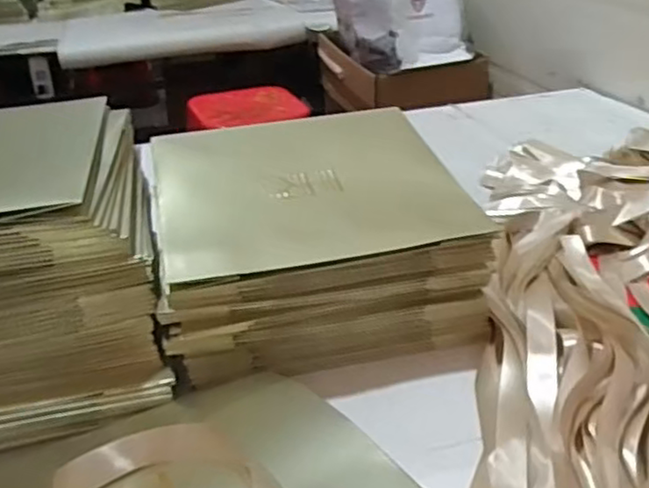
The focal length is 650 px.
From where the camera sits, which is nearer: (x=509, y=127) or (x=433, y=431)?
(x=433, y=431)

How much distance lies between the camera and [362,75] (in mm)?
1714

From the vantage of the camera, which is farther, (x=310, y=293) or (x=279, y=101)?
(x=279, y=101)

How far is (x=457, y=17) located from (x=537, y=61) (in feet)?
0.742

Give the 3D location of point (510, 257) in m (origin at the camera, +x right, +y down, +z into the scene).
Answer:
(0.222, 0.016, 0.782)

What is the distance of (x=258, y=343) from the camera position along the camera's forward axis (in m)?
0.610

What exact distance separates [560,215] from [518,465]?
15.89 inches

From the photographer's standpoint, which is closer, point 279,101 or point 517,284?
point 517,284

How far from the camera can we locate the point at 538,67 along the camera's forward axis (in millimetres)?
1565

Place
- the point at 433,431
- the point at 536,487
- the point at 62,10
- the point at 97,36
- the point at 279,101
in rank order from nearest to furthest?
the point at 536,487, the point at 433,431, the point at 279,101, the point at 97,36, the point at 62,10

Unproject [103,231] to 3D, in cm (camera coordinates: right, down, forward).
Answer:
(-18.3, -1.0, 54.1)

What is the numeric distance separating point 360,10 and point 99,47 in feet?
2.848

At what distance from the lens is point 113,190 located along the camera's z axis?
61.1 centimetres

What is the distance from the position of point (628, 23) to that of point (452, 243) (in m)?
0.968

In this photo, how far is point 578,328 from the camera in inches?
23.97

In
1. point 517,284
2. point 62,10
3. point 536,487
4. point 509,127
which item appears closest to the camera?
point 536,487

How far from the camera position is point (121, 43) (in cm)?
206.1

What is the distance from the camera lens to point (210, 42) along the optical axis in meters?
2.160

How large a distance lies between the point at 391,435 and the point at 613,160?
67.0 cm

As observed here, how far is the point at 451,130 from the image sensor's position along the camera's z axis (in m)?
1.219

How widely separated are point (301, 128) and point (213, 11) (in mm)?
1808

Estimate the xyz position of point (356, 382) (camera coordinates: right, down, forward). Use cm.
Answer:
(3.1, 13.6, 64.4)

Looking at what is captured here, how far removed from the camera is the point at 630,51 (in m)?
1.298
